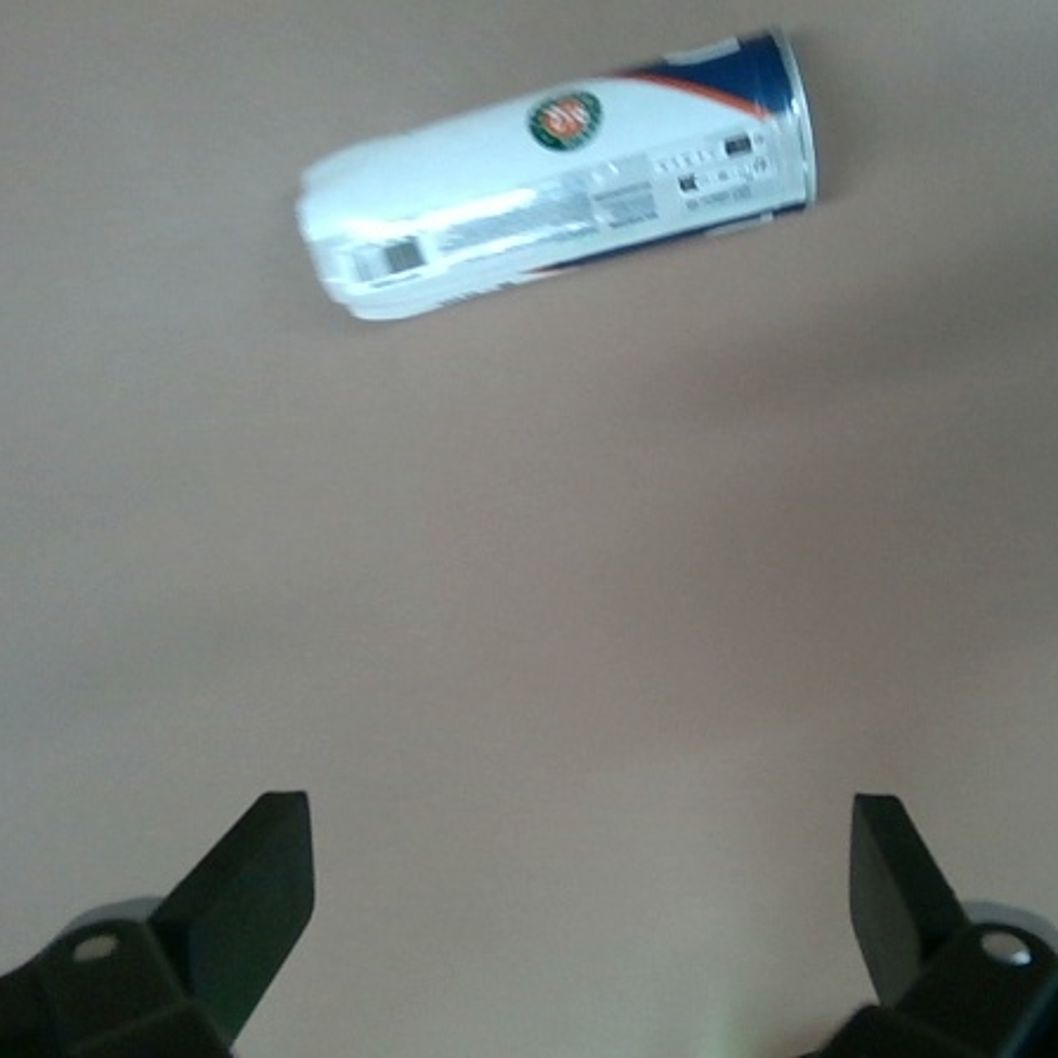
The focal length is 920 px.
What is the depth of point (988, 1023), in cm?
9.0
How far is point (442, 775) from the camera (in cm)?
54.7
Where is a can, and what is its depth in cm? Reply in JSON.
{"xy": [560, 171], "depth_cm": 35.9}
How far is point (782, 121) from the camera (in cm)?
35.4
